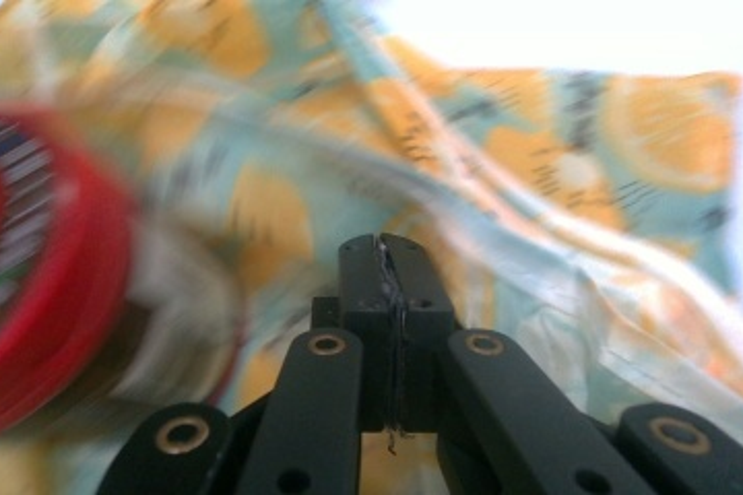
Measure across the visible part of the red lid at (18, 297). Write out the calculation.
Physical span ≈ 6.0 cm
Opposite edges: (18, 106), (18, 421)
Apparent span = 421 - 106 = 315 px
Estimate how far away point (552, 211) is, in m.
0.108
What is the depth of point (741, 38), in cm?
14.7
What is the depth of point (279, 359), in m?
0.125
